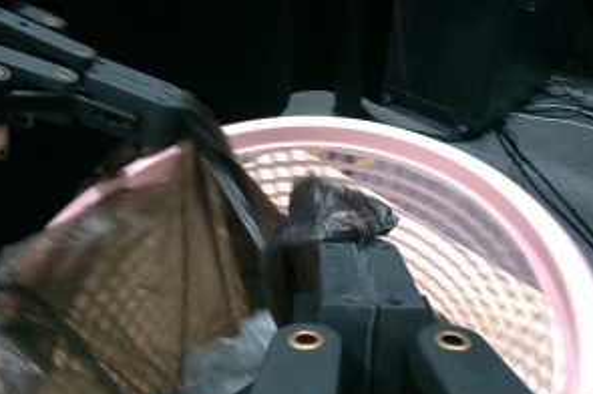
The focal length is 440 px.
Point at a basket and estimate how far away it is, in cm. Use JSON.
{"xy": [499, 266], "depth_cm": 25.6}
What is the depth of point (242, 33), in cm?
141.4
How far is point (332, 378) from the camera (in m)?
0.064
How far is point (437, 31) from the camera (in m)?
1.573
